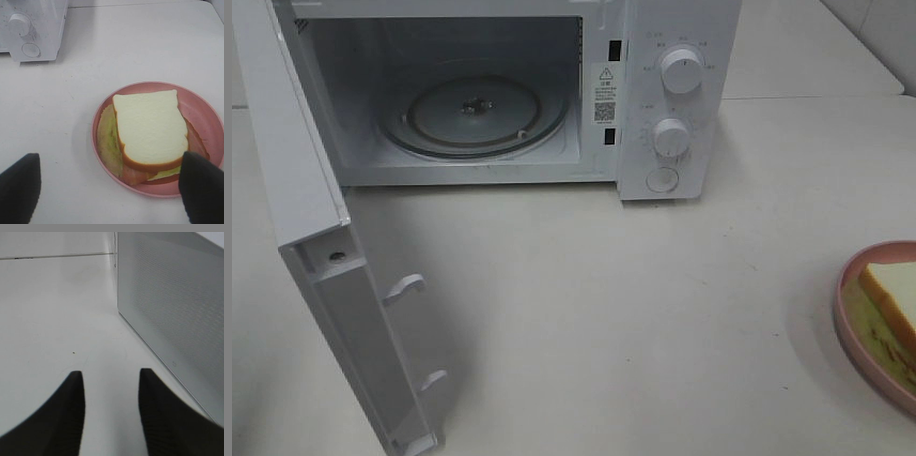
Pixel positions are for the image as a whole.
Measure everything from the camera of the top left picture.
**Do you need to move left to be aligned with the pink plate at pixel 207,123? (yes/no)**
no

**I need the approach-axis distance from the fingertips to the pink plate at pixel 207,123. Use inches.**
~10.5 inches

